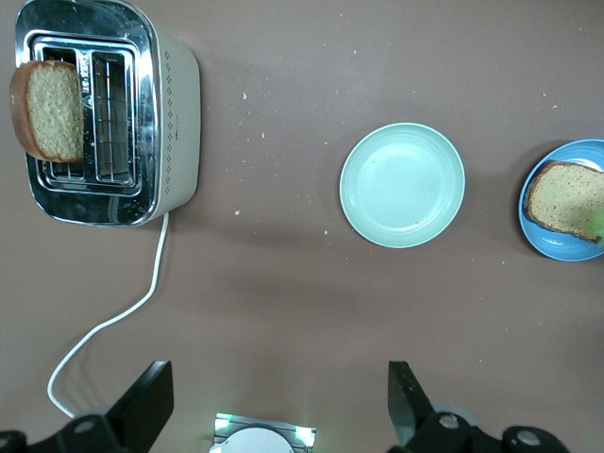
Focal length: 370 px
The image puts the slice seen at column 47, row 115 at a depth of 37.9 cm.
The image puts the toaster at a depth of 41.8 cm.
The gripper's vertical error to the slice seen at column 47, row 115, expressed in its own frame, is 16.3 cm up.
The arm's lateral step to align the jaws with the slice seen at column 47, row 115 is 25.9 cm left.
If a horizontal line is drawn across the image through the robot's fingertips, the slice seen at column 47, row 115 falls above it.
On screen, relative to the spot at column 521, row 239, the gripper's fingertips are lower.
